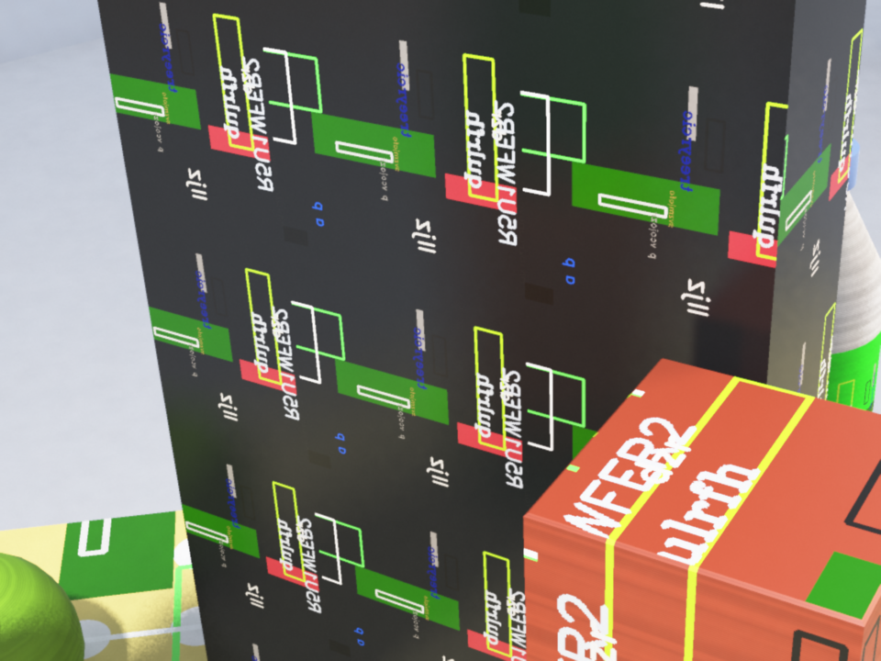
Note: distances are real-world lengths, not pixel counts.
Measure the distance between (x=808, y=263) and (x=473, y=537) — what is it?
0.431 feet

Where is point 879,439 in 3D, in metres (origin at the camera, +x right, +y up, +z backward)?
(0.096, -0.024, -0.327)

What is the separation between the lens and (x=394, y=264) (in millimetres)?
406

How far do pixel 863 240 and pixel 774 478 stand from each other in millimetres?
244

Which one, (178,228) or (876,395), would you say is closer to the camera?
(178,228)

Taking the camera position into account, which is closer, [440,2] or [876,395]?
[440,2]

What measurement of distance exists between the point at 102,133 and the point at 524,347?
9.440ft

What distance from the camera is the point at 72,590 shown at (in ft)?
1.985

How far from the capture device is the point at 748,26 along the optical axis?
1.055 ft

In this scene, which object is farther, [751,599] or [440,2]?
[440,2]

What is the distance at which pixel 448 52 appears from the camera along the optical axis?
365mm

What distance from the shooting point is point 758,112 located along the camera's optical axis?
12.99 inches

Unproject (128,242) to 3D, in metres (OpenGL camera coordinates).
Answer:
(-0.562, 0.158, -2.701)

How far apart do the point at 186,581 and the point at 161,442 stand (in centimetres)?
156.8

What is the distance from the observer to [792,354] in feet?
1.236

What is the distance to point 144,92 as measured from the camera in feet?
1.391

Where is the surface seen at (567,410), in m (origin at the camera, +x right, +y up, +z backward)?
(0.034, -0.021, -0.398)

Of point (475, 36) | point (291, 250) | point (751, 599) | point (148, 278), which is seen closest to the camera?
point (751, 599)

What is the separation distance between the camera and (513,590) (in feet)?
1.447

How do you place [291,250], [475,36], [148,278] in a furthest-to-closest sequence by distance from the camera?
[148,278] > [291,250] > [475,36]

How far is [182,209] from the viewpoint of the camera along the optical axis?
17.26 inches

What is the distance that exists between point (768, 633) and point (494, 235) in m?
0.134

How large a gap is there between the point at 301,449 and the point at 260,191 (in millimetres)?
86
